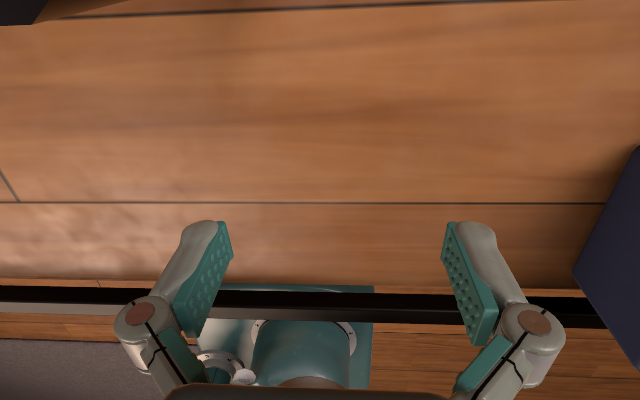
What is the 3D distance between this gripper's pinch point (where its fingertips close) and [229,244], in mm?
35

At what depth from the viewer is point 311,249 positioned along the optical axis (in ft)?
0.98

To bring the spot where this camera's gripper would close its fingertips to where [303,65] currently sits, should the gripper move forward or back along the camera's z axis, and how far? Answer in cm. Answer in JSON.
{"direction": "forward", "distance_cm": 9.3}

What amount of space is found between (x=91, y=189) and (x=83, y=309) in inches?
5.15

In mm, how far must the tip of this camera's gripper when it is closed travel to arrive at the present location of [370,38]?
134

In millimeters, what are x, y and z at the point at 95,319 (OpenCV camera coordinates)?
(-1257, 669, 2007)

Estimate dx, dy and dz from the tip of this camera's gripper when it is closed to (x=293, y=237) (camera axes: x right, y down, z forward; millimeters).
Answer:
(-26, 18, 172)

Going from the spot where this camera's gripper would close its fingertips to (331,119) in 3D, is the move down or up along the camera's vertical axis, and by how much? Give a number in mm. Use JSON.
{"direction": "up", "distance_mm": 64}

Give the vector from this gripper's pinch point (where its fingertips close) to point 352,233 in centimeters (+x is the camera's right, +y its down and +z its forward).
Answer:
(2.1, 1.4, 16.5)

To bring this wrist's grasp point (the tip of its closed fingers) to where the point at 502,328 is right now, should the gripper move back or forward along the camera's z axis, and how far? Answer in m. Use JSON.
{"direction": "back", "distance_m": 0.038}

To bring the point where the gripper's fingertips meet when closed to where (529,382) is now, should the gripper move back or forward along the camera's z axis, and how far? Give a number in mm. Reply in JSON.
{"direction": "back", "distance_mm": 37}

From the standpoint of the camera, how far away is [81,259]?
0.32 metres

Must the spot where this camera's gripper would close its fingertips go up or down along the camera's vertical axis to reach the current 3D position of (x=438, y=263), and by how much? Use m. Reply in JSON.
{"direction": "down", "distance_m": 0.040}

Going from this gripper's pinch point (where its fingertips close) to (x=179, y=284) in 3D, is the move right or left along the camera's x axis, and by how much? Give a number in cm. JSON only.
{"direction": "left", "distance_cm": 4.2}

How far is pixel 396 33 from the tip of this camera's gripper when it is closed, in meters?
0.14

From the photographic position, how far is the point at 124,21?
0.20 metres

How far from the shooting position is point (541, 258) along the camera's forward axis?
0.29 metres

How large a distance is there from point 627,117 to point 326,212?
0.654 ft

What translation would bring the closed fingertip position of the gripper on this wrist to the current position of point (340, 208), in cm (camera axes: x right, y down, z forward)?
(1.1, -0.6, 15.2)

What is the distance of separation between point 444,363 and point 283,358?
6.183ft
